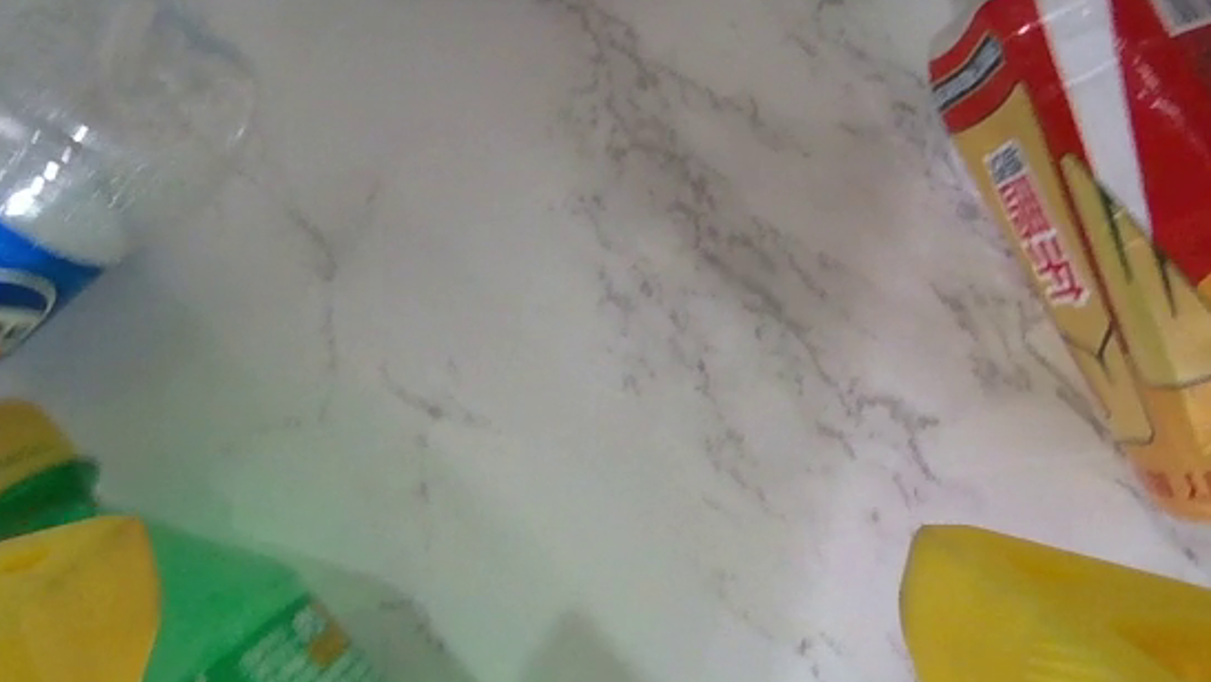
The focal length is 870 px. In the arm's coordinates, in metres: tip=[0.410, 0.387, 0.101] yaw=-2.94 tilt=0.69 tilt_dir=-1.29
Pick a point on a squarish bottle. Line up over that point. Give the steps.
Squarish bottle: pixel (40, 107)
Going straight down, the gripper lands at: (560, 517)
Gap right in the picture ≈ -0.086 m
Gap up in the picture ≈ 0.069 m
Picture right, in the arm's axes = (cos(yaw), sin(yaw)) = (cos(-2.94), sin(-2.94)) = (-0.980, -0.200)
Picture up, in the arm's axes = (-sin(yaw), cos(yaw)) = (0.200, -0.980)
Move = gap right × picture right + gap up × picture up = -0.086 × (-0.980, -0.200) + 0.069 × (0.200, -0.980) = (0.098, -0.050) m
Target = tip + move = (0.410, 0.387) + (0.098, -0.050) = (0.508, 0.337) m
Distance to move = √(0.098² + (-0.050)²) = 0.110 m
Lined up before the move (within 0.02 m)? 0.110 ≥ 0.02, so no
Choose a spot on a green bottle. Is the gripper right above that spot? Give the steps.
Green bottle: pixel (255, 672)
Going straight down, the gripper lands at: (560, 517)
Gap right in the picture ≈ -0.043 m
Gap up in the picture ≈ -0.020 m
Picture right, in the arm's axes = (cos(yaw), sin(yaw)) = (cos(-2.94), sin(-2.94)) = (-0.980, -0.200)
Picture up, in the arm's axes = (-sin(yaw), cos(yaw)) = (0.200, -0.980)
Move = gap right × picture right + gap up × picture up = -0.043 × (-0.980, -0.200) + (-0.020) × (0.200, -0.980) = (0.038, 0.028) m
Target = tip + move = (0.410, 0.387) + (0.038, 0.028) = (0.448, 0.415) m
Distance to move = √(0.038² + 0.028²) = 0.047 m
Lined up (within 0.02 m)? 0.047 ≥ 0.02, so no
